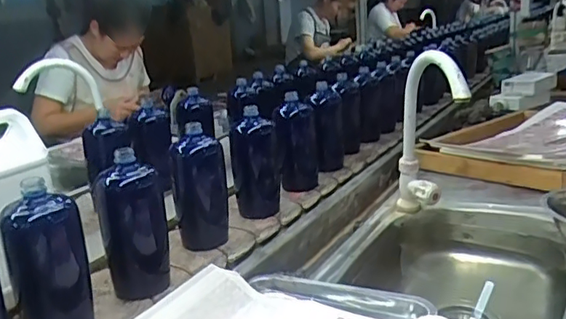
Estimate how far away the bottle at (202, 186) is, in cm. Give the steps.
Edges: (193, 122), (206, 250)
True size ~ 20.3 cm
Apparent size = sqrt((206 - 193)**2 + (250 - 122)**2) = 129 px
Focal length ~ 540 px
Depth = focal length * true size / apparent size = 540 * 20.3 / 129 = 85.0 cm
